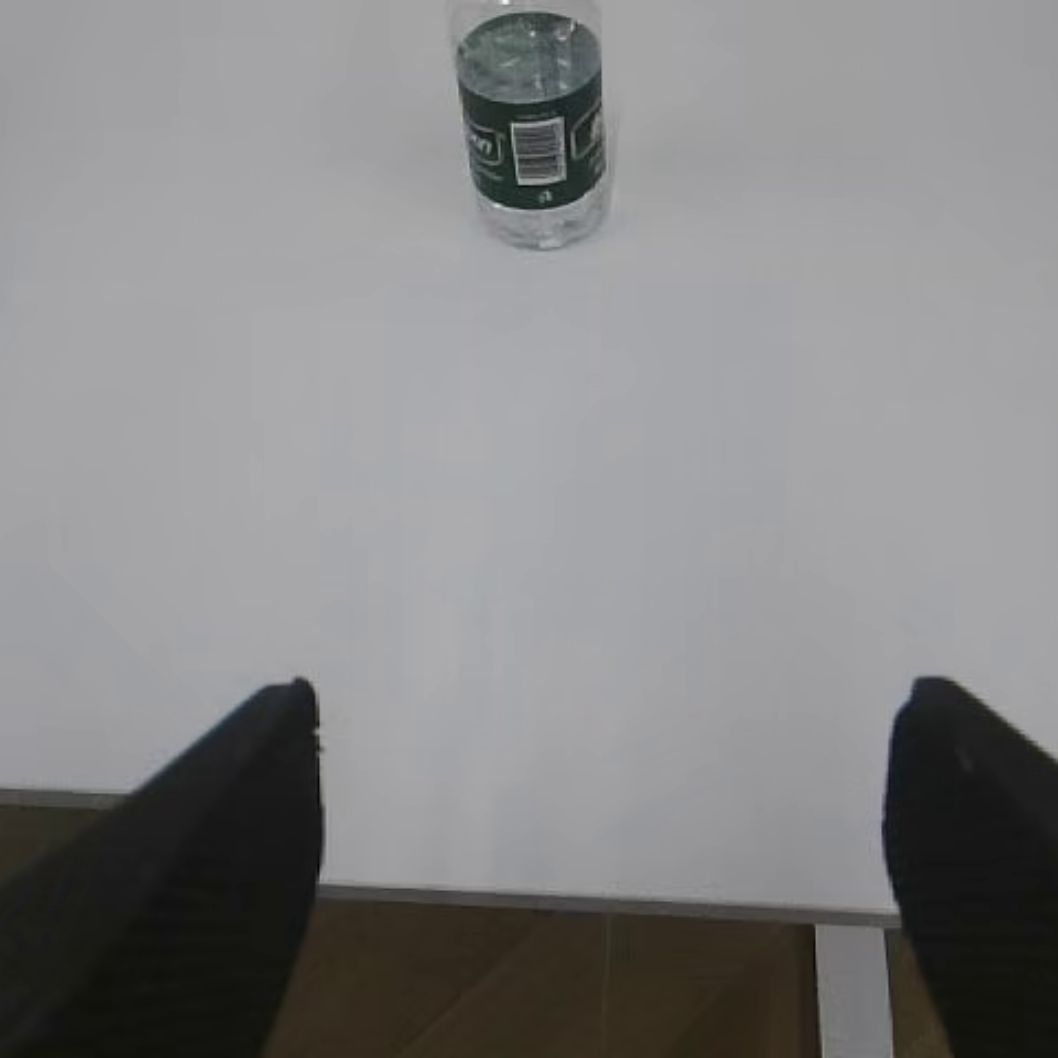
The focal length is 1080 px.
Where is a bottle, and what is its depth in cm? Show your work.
Location: (525, 54)
Edges: (466, 127), (602, 117)
Span in the image = √((602 − 466)² + (127 − 117)²) = 136 px
Actual span ≈ 5.5 cm
Distance = focal length × actual span ÷ span in the image = 1080 × 5.5 ÷ 136 = 43.7 cm
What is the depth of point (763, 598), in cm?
37.9
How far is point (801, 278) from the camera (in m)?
0.471
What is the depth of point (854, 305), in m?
0.460
